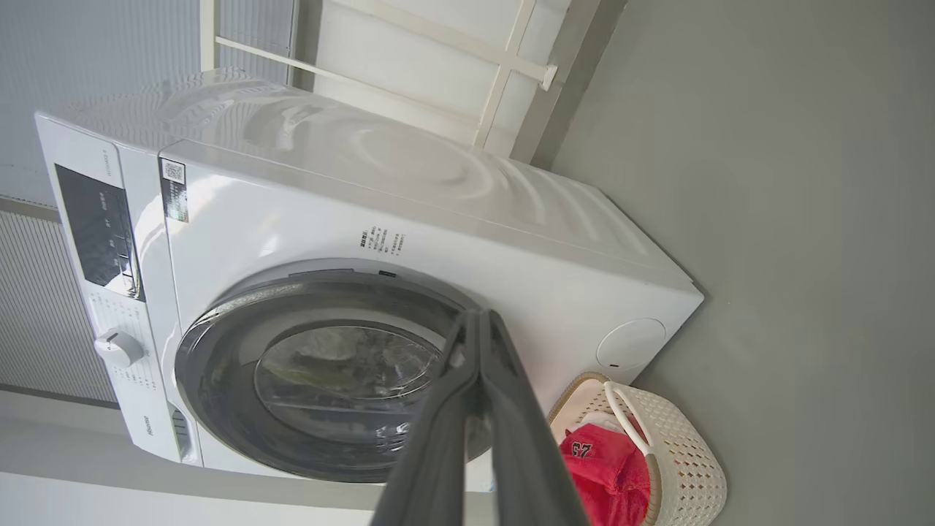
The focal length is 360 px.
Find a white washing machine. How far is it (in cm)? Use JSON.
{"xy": [290, 229], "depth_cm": 37.9}
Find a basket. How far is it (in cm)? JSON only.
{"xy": [687, 473], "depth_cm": 38.7}
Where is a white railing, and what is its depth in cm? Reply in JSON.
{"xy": [501, 55], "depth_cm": 99.4}
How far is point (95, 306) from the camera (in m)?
0.437
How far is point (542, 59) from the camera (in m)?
1.053
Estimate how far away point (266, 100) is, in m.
0.545
